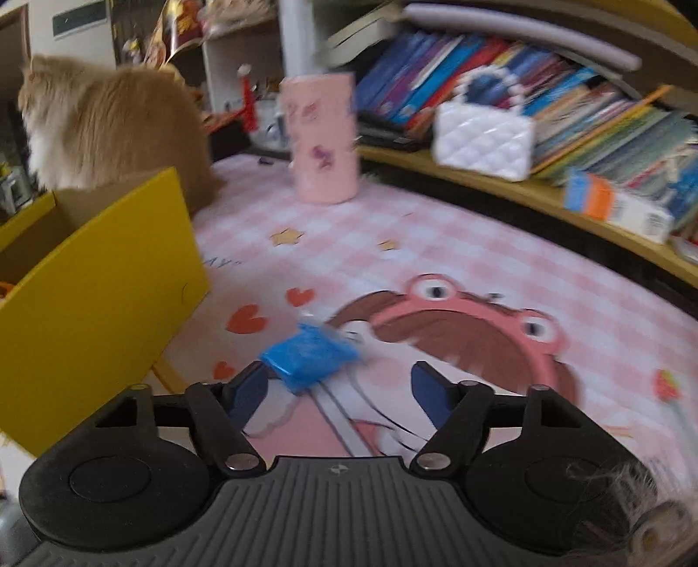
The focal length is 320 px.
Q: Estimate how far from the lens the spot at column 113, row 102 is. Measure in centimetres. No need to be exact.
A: That's 30 cm.
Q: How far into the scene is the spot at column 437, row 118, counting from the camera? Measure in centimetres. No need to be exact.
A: Approximately 35 cm.
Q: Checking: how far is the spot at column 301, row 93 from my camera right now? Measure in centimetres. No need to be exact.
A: Its depth is about 32 cm.
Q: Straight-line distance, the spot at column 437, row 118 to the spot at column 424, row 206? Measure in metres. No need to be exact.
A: They're about 0.12 m apart.
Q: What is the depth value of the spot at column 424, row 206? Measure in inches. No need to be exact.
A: Around 15 in.
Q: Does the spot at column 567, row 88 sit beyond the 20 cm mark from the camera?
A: Yes.
